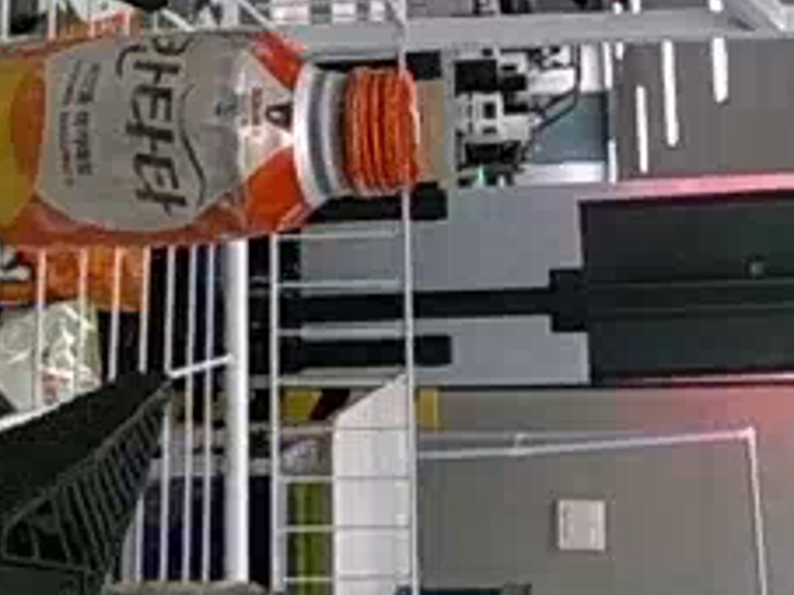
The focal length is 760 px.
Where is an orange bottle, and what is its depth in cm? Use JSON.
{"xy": [162, 138], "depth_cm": 19.8}
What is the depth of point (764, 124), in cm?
480.8
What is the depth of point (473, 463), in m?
2.015
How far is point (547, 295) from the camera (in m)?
1.300
